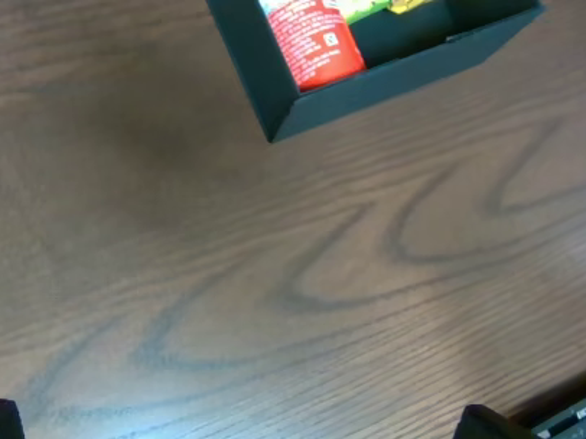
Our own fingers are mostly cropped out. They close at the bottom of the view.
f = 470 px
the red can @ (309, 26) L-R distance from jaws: 5 cm right
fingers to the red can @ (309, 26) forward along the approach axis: 28 cm
